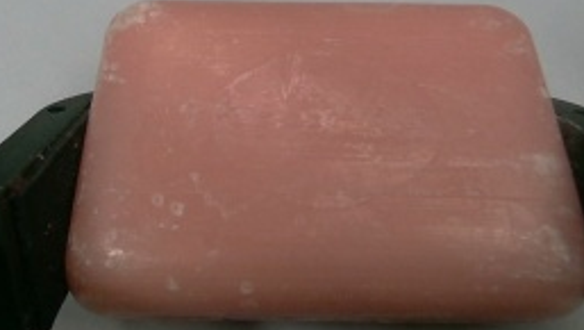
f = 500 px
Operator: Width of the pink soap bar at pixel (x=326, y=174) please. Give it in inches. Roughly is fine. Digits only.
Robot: 2
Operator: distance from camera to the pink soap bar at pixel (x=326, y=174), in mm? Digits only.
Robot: 68
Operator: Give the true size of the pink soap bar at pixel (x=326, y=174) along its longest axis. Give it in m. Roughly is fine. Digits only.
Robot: 0.07
